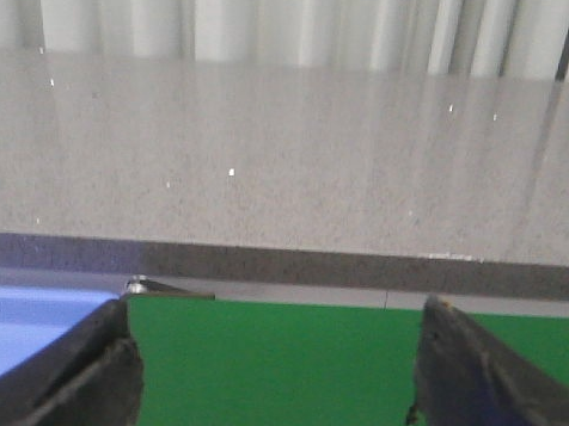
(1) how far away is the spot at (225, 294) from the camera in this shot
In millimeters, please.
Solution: The depth is 553 mm.
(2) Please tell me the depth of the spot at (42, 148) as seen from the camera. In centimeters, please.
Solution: About 69.6 cm.
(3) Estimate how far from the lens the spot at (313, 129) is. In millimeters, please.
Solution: That's 802 mm.
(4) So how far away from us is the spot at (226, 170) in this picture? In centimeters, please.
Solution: About 66.9 cm.
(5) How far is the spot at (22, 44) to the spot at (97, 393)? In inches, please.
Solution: approx 46.2 in
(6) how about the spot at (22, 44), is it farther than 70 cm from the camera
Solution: Yes
